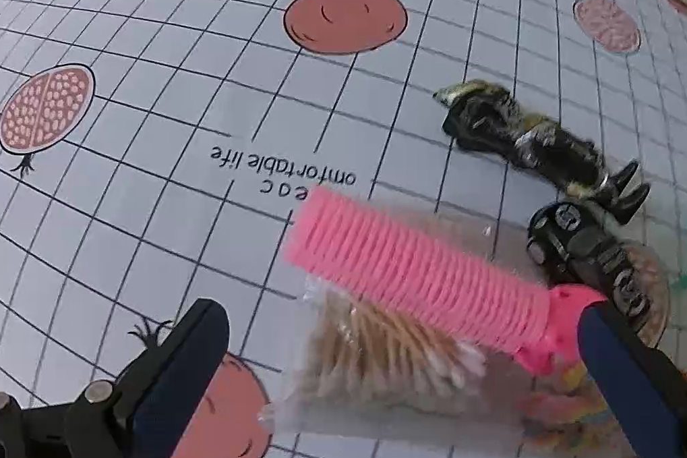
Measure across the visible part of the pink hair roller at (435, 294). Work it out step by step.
Physical size ~ 2.3 cm
Edges: (424, 322), (455, 248)
Apparent size = sqrt((455 - 424)**2 + (322 - 248)**2) = 80 px
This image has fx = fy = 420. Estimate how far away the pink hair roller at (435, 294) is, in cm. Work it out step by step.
Distance = focal length * physical size / apparent size = 420 * 2.3 / 80 = 12.1 cm
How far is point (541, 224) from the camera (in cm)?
17.1
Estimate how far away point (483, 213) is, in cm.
18.4
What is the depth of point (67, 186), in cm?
15.0
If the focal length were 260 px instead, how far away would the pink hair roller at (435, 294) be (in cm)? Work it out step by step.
Distance = focal length * physical size / apparent size = 260 * 2.3 / 80 = 7.5 cm
